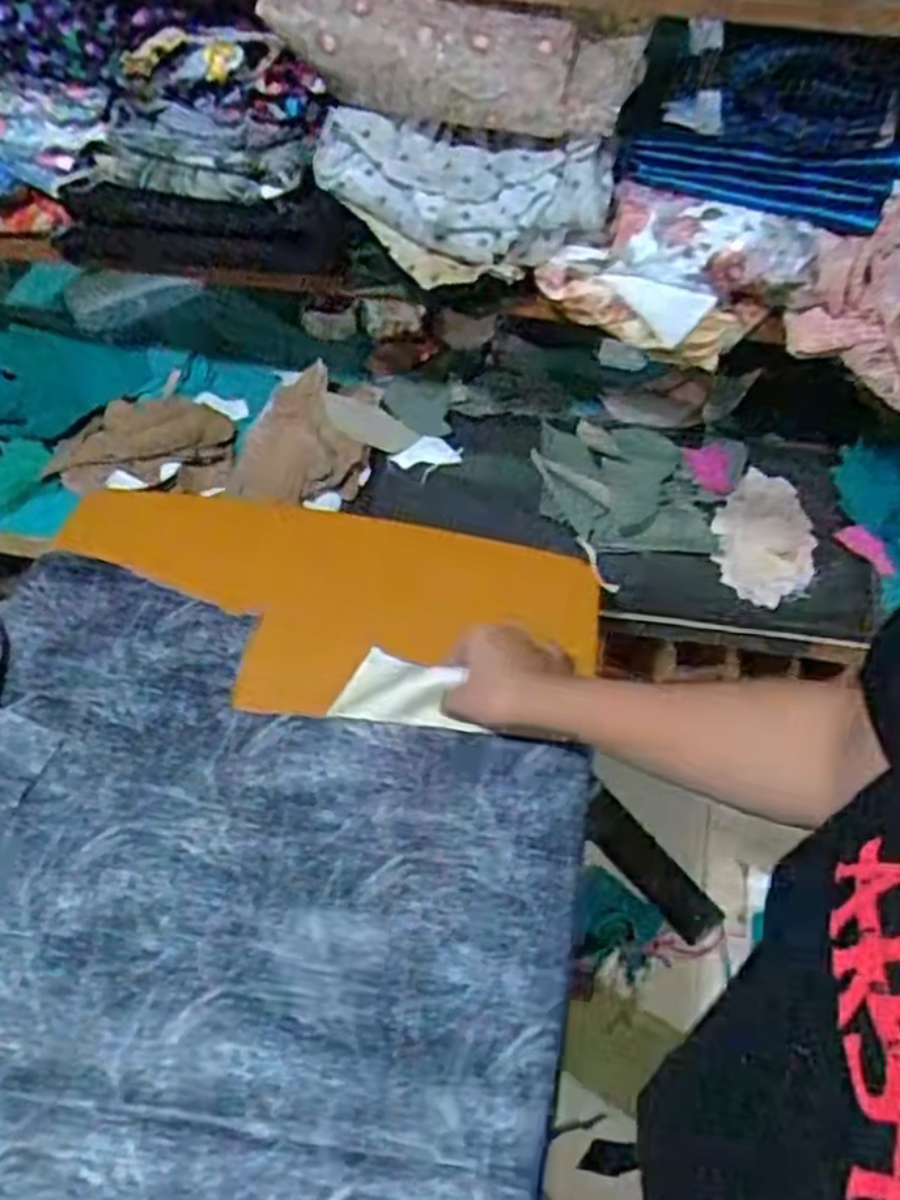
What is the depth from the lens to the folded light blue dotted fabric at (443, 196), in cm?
68.7
